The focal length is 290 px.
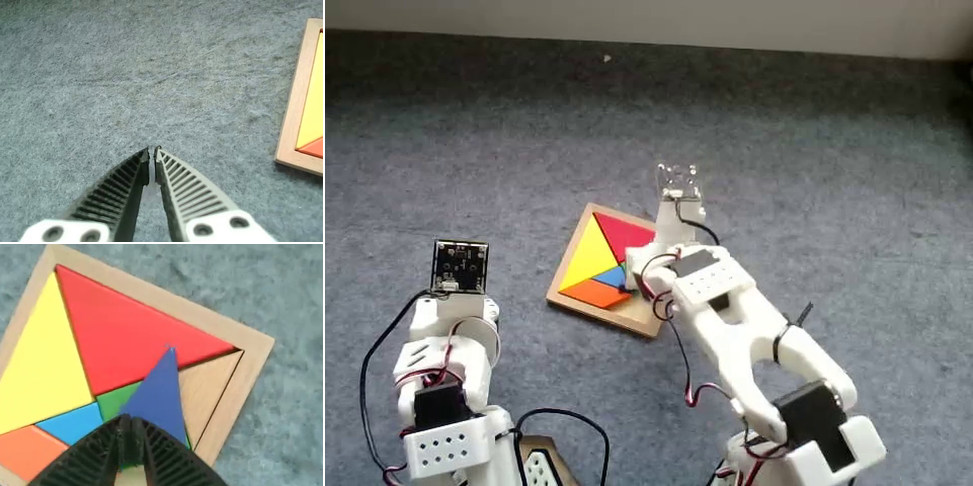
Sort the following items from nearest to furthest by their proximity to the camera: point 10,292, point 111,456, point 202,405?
1. point 111,456
2. point 202,405
3. point 10,292

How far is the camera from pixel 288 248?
138 millimetres

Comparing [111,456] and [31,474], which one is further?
[31,474]

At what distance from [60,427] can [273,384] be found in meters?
0.10

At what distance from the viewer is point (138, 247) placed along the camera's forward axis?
0.15 metres

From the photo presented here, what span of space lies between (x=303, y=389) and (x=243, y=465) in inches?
1.71

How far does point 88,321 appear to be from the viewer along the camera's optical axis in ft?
0.46

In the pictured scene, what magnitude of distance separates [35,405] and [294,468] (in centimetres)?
12.3

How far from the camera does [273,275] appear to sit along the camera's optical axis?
0.14m

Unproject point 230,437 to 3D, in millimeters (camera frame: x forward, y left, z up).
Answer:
(136, -32, -33)

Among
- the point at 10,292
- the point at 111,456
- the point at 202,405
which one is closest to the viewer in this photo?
the point at 111,456

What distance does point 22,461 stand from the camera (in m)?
0.14

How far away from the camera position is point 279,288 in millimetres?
137

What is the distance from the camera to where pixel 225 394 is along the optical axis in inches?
5.14

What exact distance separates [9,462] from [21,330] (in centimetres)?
6.6

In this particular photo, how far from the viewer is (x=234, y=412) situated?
0.423 ft

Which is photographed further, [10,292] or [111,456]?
[10,292]

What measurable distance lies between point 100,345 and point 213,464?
0.254 feet

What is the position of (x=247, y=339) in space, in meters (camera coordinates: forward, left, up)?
(0.130, -0.038, 0.011)

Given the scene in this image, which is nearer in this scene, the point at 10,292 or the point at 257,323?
the point at 257,323

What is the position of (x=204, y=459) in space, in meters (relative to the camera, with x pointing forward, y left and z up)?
(0.130, -0.019, -0.042)

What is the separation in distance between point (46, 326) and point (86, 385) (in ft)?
0.12

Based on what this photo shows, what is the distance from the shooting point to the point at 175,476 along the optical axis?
8.9 centimetres
